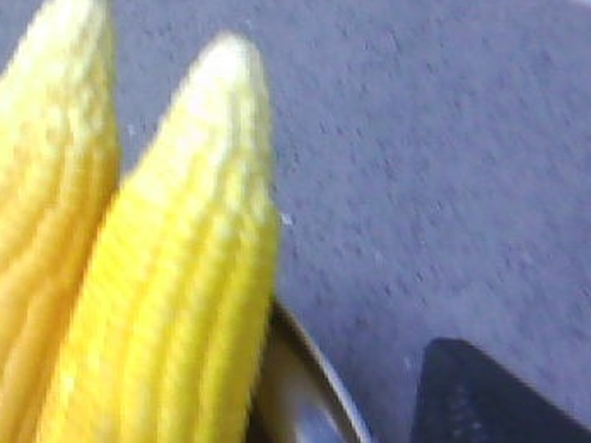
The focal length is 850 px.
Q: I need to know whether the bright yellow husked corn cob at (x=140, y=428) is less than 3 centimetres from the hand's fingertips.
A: nope
